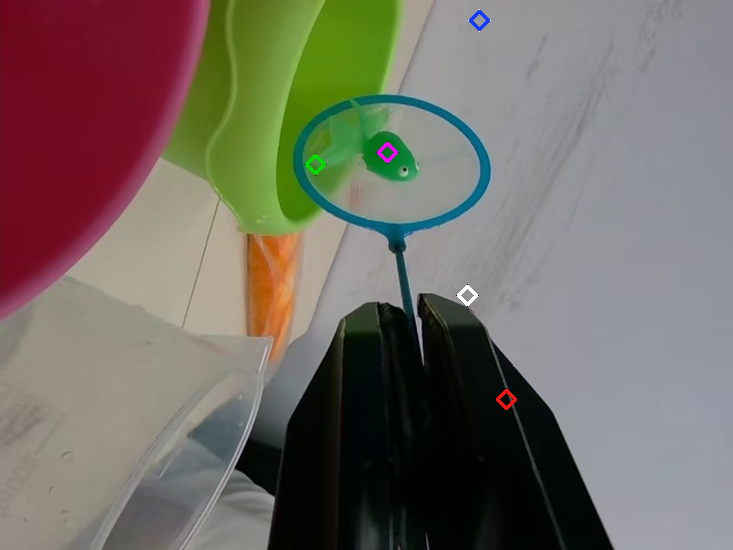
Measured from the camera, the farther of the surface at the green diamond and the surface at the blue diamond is the surface at the blue diamond.
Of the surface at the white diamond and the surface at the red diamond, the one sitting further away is the surface at the white diamond.
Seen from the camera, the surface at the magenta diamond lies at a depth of 0.182 m.
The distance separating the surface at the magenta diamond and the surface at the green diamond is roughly 0.030 m.
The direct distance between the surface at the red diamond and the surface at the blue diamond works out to 0.639 m.
